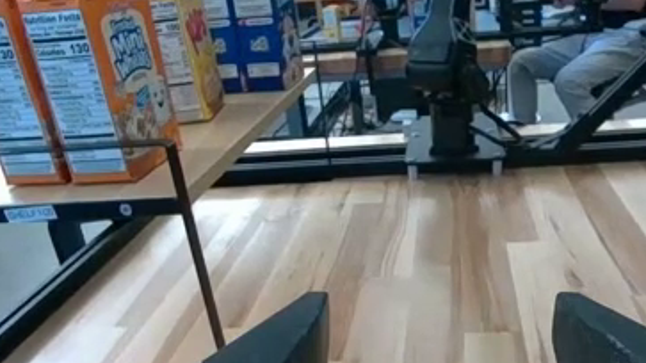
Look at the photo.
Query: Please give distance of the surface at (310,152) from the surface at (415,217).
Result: roughly 25 centimeters
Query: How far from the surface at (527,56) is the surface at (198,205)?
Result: roughly 144 centimeters
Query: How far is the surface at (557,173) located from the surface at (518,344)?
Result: roughly 35 centimeters
